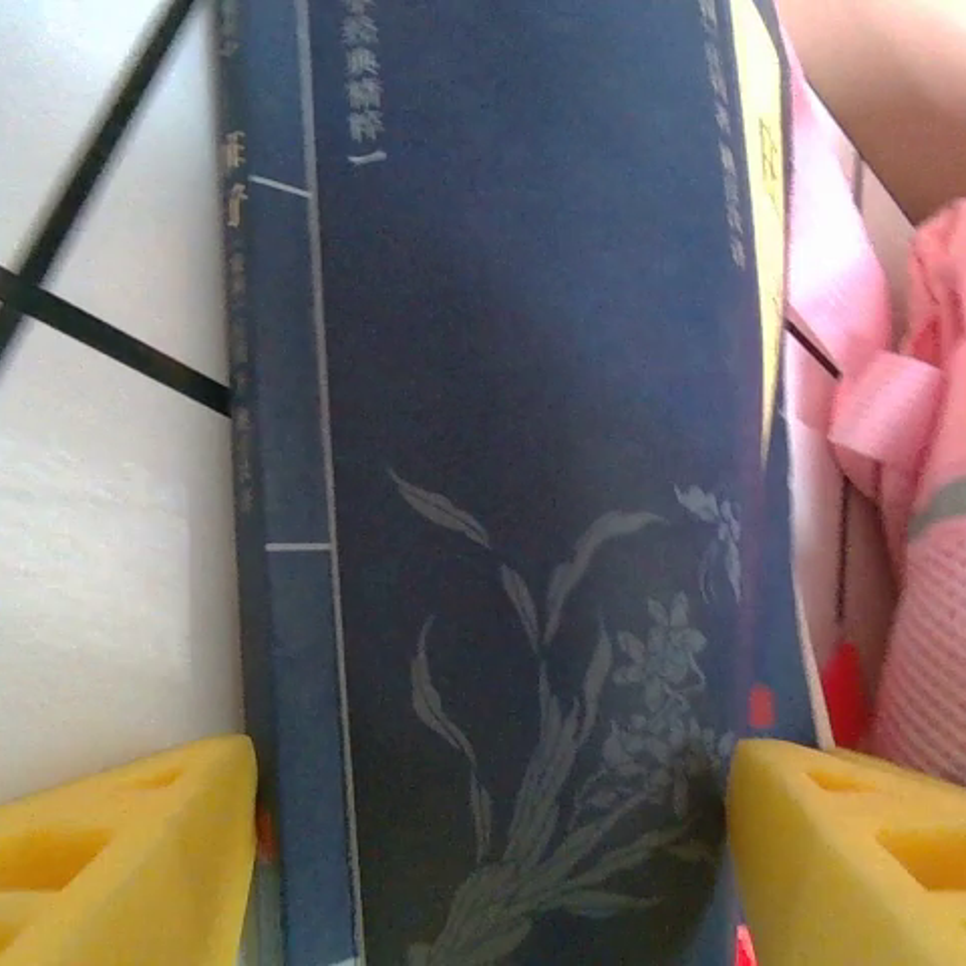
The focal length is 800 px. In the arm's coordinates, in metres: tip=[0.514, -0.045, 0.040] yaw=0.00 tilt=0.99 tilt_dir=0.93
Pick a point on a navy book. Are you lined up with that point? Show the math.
Navy book: pixel (504, 212)
Where the gripper would land if it went straight down: (458, 774)
Gap right in the image ≈ -0.002 m
Gap up in the image ≈ 0.074 m
Image right, in the arm's axes = (cos(yaw), sin(yaw)) = (cos(0.00), sin(0.00)) = (1.000, 0.000)
Image up, in the arm's axes = (-sin(yaw), cos(yaw)) = (0.000, 1.000)
Move = gap right × image right + gap up × image up = -0.002 × (1.000, 0.000) + 0.074 × (0.000, 1.000) = (-0.002, 0.074) m
Target = tip + move = (0.514, -0.045) + (-0.002, 0.074) = (0.512, 0.029) m
Distance to move = √((-0.002)² + 0.074²) = 0.074 m
Lined up (within 0.02 m)? 0.074 ≥ 0.02, so no
